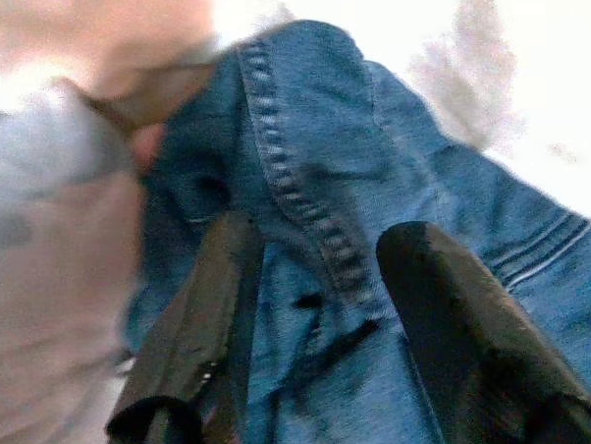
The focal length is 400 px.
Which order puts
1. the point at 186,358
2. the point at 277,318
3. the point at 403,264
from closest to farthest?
1. the point at 186,358
2. the point at 403,264
3. the point at 277,318

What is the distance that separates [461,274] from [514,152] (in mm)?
131

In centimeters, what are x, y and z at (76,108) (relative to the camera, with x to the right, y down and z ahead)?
(-9.3, -4.8, 16.7)

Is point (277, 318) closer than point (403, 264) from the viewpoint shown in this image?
No

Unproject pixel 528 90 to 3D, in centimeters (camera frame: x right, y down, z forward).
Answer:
(9.9, -5.6, 16.8)

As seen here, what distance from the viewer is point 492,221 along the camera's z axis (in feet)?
0.541

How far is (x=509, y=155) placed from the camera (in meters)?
0.178

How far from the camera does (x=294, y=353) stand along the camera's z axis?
13.9cm

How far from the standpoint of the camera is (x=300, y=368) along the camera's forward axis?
0.453 feet

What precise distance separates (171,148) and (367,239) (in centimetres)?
8.8

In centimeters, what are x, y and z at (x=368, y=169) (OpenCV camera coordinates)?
(2.9, -2.1, 15.6)

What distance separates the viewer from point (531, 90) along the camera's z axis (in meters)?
0.167

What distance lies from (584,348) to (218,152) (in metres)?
0.159

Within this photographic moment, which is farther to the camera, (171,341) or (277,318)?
(277,318)

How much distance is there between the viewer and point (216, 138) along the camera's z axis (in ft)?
0.527

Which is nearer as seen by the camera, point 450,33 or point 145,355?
point 145,355

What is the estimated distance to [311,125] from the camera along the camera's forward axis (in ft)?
0.520

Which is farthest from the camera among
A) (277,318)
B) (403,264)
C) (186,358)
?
(277,318)

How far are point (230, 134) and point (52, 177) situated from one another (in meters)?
0.075

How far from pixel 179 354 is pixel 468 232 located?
136mm

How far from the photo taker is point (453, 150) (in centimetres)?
18.0

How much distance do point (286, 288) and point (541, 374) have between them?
0.098 meters

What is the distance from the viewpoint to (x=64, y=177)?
162 millimetres
